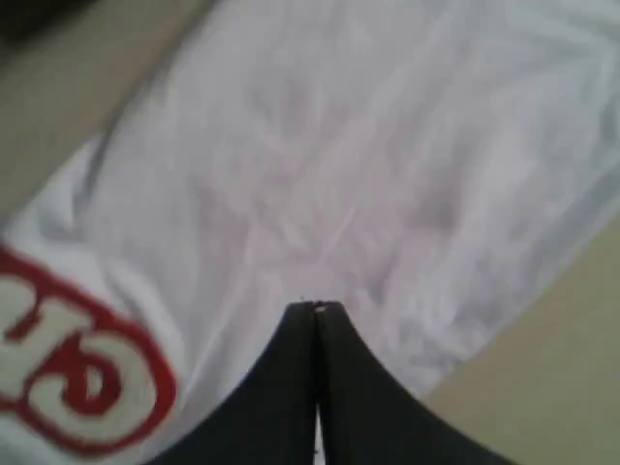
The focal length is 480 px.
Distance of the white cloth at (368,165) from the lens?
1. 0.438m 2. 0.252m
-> 2. 0.252m
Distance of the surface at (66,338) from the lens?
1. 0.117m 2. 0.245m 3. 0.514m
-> 2. 0.245m
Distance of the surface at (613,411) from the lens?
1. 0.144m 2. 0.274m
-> 2. 0.274m
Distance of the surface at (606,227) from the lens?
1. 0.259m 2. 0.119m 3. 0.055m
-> 1. 0.259m
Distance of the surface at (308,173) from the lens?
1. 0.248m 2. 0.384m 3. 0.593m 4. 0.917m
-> 1. 0.248m
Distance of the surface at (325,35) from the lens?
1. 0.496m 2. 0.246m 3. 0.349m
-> 2. 0.246m
